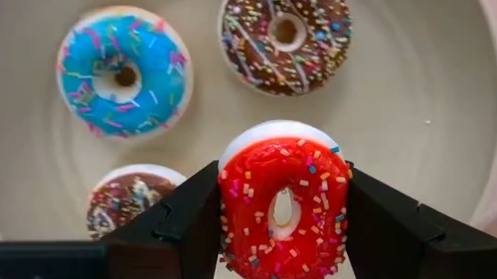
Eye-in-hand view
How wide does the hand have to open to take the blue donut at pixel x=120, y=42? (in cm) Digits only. 4.5
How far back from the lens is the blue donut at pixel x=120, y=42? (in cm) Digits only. 10.8
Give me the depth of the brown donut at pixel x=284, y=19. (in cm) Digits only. 11.6
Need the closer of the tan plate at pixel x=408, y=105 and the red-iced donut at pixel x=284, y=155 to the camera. red-iced donut
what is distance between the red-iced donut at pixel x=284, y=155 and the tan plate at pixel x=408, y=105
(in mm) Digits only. 81
